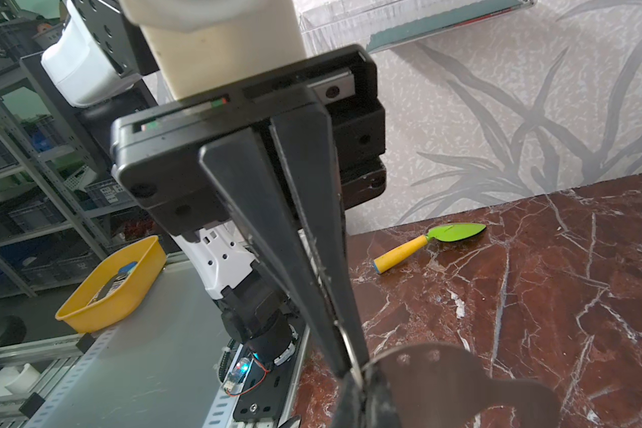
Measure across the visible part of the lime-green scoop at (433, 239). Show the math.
Real span ≈ 19.4 cm
Opposite edges: (374, 264), (474, 223)
Span in pixels = √((474 - 374)² + (264 - 223)²) = 108 px
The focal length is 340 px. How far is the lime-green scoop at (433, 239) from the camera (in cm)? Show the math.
Depth = focal length × real span / span in pixels = 340 × 19.4 / 108 = 61.1 cm
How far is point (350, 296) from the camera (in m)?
0.100
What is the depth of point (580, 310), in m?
0.432
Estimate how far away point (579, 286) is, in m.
0.461
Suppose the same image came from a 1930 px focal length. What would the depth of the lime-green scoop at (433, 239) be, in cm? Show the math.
Depth = focal length × real span / span in pixels = 1930 × 19.4 / 108 = 346.7 cm
